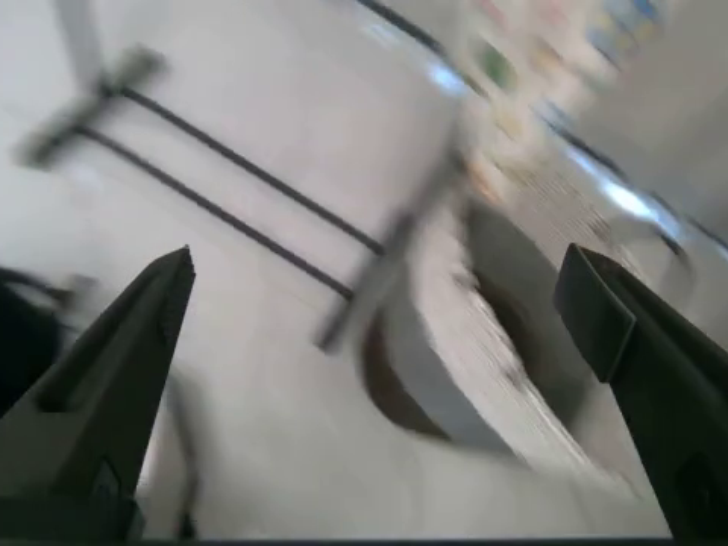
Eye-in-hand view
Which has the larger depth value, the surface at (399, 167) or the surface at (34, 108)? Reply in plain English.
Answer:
The more distant is the surface at (399, 167).
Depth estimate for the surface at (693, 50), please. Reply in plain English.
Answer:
About 1.15 meters.
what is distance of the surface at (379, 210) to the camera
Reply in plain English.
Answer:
Roughly 1.20 meters.
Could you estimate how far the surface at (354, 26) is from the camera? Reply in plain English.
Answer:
The surface at (354, 26) sits about 1.42 meters away.
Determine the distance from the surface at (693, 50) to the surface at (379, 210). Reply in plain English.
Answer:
Around 0.80 meters, point to point.
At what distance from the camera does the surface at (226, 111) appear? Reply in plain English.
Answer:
It's 1.18 meters away.
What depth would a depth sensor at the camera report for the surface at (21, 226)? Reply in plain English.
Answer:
About 0.93 meters.
